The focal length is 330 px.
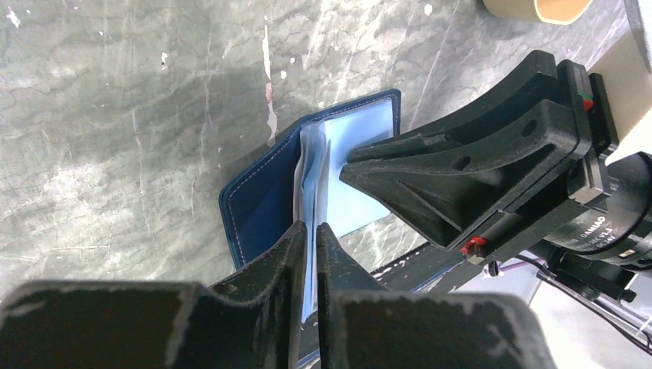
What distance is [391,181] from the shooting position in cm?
19.5

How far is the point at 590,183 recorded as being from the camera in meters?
0.120

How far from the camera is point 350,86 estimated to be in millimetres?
206

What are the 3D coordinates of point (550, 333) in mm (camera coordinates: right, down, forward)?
(690, 448, 1002)

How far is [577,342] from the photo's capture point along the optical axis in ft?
3.108

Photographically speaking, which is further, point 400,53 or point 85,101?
point 400,53

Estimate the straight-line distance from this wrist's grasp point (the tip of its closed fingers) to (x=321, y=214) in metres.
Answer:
0.066

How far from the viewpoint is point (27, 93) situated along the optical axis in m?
0.121

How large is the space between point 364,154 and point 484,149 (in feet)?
0.256

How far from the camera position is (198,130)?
6.44 inches

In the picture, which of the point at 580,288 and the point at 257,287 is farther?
the point at 580,288

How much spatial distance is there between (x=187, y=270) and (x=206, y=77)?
0.112 m

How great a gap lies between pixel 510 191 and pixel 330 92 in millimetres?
111

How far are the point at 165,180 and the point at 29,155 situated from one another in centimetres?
5.2

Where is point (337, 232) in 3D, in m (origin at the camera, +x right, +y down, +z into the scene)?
(0.010, 0.035, 0.255)

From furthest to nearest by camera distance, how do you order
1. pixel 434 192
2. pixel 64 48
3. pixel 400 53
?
1. pixel 400 53
2. pixel 434 192
3. pixel 64 48

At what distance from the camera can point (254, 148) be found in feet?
0.611

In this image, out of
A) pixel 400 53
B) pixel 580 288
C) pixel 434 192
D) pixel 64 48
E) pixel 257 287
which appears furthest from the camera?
pixel 580 288

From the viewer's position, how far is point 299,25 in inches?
6.68

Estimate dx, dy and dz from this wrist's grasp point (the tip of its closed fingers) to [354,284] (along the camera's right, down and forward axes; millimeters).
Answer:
(13, 6, -70)

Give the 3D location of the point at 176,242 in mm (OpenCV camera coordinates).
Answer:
(-83, 31, 184)

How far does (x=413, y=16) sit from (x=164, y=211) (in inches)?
7.44

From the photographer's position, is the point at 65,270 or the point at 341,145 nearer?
the point at 65,270

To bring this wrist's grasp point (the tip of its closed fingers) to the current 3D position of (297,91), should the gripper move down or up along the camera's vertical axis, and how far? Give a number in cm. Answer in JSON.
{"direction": "up", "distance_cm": 7.1}

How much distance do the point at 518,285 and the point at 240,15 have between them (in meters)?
0.755

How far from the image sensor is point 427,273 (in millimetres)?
390

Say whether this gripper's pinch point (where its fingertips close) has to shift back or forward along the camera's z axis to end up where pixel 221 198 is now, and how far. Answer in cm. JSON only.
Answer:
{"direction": "forward", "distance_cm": 3.8}
